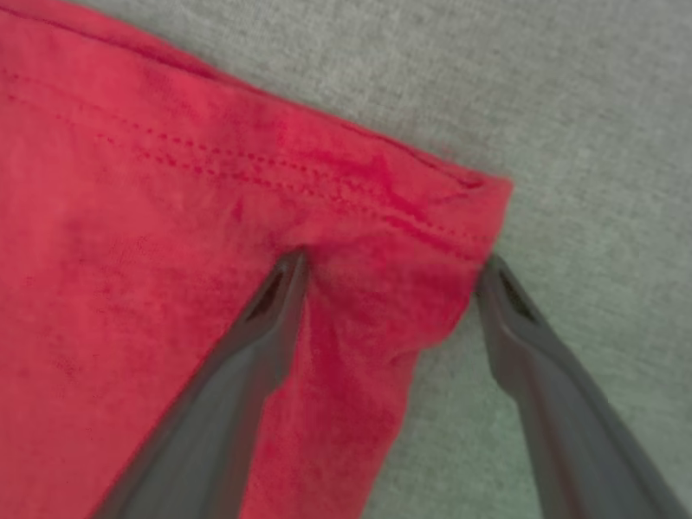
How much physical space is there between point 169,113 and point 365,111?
44mm

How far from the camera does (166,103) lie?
9.6 centimetres

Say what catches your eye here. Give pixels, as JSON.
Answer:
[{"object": "garment", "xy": [370, 218]}]

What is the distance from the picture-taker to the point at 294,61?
99 mm

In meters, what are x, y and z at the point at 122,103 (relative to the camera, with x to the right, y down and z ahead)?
(-0.050, -0.035, 0.096)

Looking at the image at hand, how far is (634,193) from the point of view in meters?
0.097

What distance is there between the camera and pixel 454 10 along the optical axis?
0.308ft

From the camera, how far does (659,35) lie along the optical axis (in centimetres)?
8.9

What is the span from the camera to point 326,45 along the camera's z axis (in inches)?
3.85

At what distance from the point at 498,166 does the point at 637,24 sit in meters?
0.046

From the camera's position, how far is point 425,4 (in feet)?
0.308

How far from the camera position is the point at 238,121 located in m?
0.095

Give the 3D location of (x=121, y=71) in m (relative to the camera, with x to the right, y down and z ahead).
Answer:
(-0.050, -0.042, 0.096)

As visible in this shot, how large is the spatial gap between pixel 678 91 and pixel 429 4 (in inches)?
2.50

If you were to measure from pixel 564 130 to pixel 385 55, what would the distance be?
0.047 m
